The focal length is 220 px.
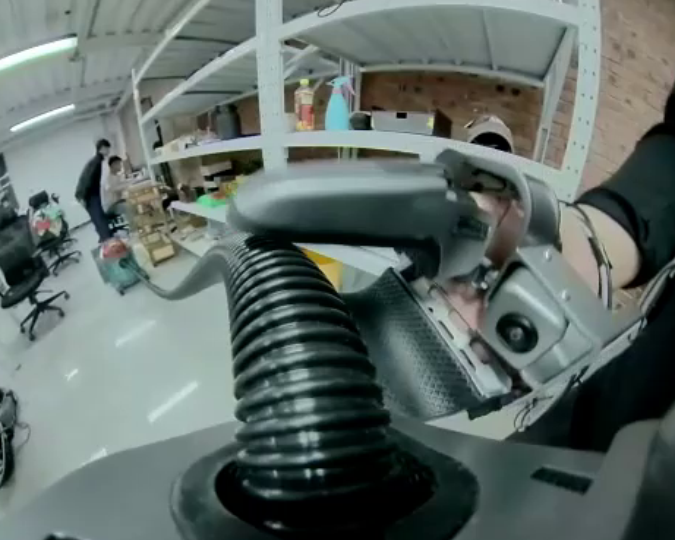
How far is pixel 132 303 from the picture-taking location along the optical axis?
4.669 feet

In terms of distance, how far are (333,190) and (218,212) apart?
1599mm

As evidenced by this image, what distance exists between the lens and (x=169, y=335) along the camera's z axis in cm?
118.3

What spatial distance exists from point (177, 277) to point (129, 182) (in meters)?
2.52

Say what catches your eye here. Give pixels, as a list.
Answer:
- hose [297,369]

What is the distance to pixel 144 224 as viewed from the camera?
177.5 cm

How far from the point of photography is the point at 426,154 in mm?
570

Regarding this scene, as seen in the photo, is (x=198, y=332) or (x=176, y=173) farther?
(x=176, y=173)

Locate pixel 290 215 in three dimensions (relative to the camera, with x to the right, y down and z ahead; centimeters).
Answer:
(-1.7, -2.0, 7.9)

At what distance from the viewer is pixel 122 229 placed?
2857mm

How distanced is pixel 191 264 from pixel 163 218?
23.17 inches

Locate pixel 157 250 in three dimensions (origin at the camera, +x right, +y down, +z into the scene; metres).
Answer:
(-1.874, -0.258, 1.936)

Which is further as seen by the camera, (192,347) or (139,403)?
(192,347)

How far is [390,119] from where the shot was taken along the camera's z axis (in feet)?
2.00

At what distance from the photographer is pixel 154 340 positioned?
114.0 centimetres

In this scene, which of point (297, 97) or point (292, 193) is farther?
point (297, 97)

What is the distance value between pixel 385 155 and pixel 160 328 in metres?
1.84

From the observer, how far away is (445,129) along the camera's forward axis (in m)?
0.60
